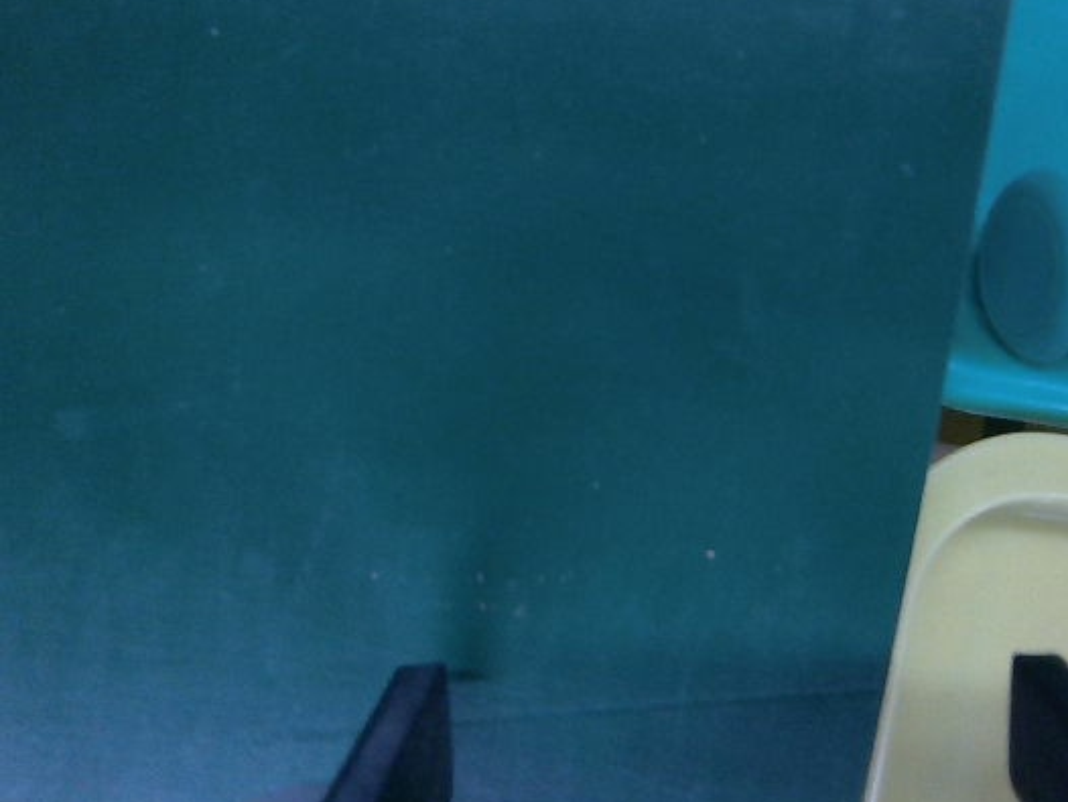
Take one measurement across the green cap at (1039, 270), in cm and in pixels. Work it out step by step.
Actual size ≈ 3.7 cm
Edges: (1027, 361), (1053, 176)
Apparent size = √((1053 - 1027)² + (361 - 176)²) = 187 px
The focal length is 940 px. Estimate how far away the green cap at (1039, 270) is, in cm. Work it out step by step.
Distance = focal length × actual size / apparent size = 940 × 3.7 / 187 = 18.6 cm
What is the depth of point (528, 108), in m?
0.14
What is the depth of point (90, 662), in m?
0.14
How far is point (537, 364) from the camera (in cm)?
14.1
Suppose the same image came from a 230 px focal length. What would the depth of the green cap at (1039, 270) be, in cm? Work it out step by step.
Distance = focal length × actual size / apparent size = 230 × 3.7 / 187 = 4.6 cm
